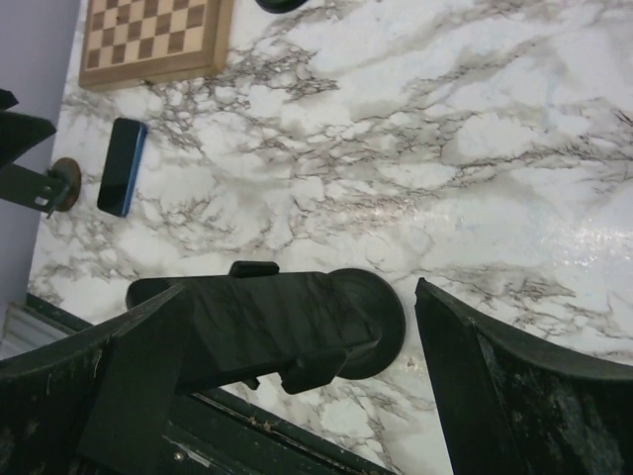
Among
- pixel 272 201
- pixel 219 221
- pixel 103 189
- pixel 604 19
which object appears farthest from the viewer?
pixel 103 189

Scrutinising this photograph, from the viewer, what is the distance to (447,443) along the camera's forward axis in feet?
0.367

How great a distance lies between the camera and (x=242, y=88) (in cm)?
49.6

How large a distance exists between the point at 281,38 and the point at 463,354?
1.554ft

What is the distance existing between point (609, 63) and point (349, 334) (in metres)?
0.312

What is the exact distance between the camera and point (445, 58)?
0.380 m

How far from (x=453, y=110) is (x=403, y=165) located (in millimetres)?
70

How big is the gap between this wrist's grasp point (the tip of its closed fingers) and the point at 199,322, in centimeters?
7.2

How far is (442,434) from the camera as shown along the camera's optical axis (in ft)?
1.172

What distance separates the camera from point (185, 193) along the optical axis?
1.735ft

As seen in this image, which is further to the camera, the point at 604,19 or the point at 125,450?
the point at 604,19

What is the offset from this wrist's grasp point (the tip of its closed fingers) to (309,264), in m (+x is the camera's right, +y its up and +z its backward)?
(-0.005, -0.008, -0.284)

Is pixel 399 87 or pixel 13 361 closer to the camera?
pixel 13 361

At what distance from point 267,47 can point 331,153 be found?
0.174 metres

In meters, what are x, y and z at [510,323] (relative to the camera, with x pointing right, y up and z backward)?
(0.168, -0.073, -0.338)

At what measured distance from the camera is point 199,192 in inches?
20.36

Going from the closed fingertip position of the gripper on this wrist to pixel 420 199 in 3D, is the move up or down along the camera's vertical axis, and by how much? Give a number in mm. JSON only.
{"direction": "up", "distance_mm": 59}

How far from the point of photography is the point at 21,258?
0.716m

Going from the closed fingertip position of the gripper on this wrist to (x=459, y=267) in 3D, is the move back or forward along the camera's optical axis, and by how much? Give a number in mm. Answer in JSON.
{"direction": "forward", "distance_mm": 212}

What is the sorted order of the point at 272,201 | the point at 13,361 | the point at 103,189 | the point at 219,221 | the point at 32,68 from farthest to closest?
the point at 32,68, the point at 103,189, the point at 219,221, the point at 272,201, the point at 13,361

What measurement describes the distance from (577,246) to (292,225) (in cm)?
27.8

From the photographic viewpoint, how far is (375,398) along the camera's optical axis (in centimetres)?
38.9

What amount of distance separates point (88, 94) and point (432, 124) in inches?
23.00

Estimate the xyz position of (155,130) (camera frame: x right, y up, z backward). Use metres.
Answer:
(-0.239, 0.160, -0.565)

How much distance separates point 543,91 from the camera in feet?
1.113

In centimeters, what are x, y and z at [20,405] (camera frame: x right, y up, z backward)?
(-5.0, -2.8, -6.5)
